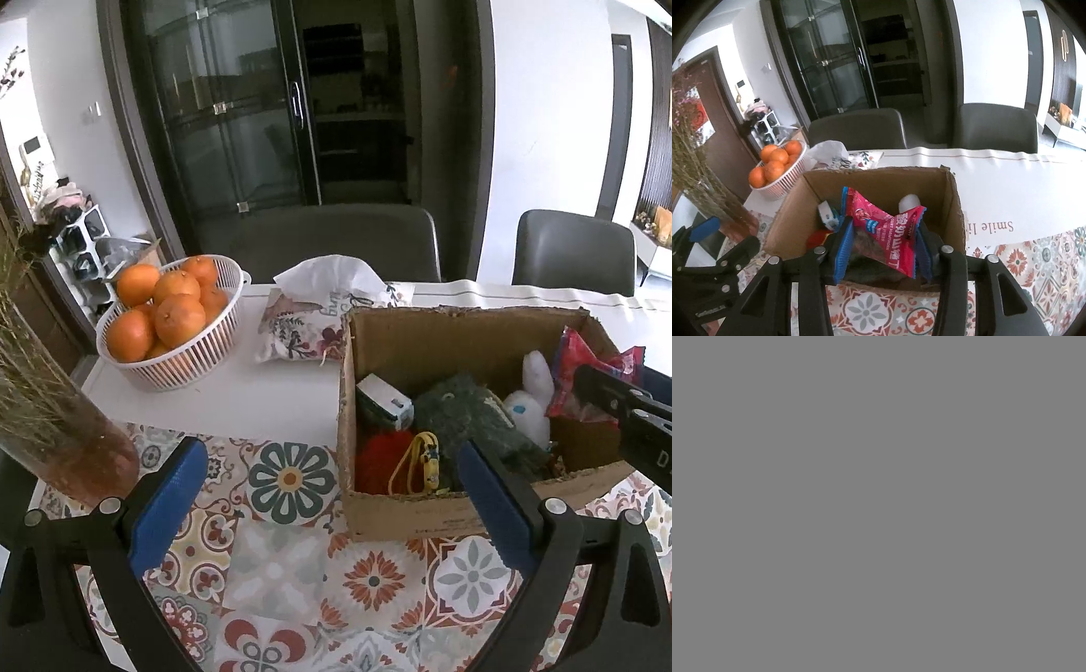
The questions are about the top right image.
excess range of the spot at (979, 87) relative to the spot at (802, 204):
25.5 inches
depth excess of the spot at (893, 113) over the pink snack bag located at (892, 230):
13.8 inches
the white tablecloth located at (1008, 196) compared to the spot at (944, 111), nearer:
The white tablecloth located at (1008, 196)
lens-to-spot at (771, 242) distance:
6.5 inches
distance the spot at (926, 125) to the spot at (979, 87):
27.9 inches
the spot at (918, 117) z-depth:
84.5 inches
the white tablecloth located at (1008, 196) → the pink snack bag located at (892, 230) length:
13.7 inches
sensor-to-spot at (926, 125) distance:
60.4 inches
